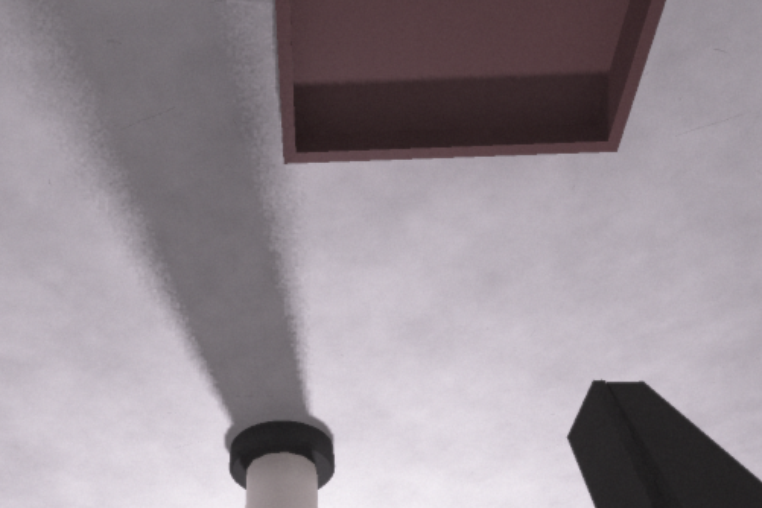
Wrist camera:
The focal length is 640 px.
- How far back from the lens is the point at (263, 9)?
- Around 319 mm
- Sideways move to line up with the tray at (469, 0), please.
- Right 103 mm
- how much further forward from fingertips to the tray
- Around 253 mm
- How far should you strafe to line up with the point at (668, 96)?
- Right 221 mm
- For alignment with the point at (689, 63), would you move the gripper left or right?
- Right
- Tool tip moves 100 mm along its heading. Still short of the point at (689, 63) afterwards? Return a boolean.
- True
